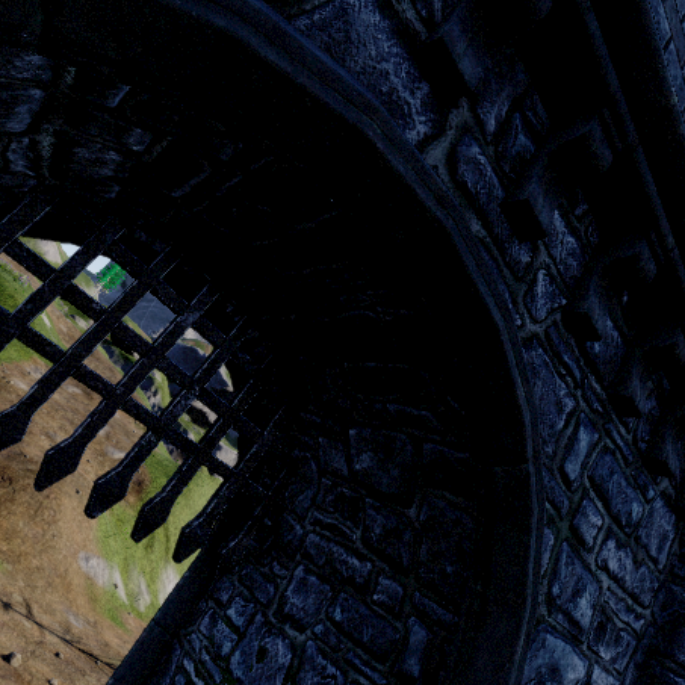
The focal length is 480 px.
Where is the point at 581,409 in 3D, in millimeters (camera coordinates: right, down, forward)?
(1916, 538, 3722)

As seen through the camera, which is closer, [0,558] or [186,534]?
[186,534]

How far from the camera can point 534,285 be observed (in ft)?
10.9

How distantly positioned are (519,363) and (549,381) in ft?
2.52

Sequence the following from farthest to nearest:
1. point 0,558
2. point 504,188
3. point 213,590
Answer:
1. point 0,558
2. point 213,590
3. point 504,188

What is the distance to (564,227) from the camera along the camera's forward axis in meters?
3.50

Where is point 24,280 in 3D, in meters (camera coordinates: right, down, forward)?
(-24.98, -4.73, 40.37)

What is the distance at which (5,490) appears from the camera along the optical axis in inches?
656

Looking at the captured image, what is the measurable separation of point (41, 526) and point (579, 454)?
18543 mm

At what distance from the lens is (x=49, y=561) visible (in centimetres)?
1601

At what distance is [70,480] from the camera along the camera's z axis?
19664 millimetres

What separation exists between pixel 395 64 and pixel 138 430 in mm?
36552

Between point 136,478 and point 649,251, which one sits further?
point 136,478

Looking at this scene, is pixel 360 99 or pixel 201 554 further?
pixel 201 554

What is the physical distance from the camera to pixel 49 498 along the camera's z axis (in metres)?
17.8

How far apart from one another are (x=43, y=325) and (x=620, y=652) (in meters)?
40.7

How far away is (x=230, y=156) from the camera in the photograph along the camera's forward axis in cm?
278

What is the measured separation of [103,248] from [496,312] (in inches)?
140

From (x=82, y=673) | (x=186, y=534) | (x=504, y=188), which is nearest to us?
(x=504, y=188)

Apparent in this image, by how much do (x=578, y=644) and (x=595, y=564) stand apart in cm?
68

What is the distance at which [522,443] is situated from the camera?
2917 millimetres

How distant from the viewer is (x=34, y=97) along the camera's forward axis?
2549 mm

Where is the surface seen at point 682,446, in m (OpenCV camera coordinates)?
(3.67, 1.13, 4.93)
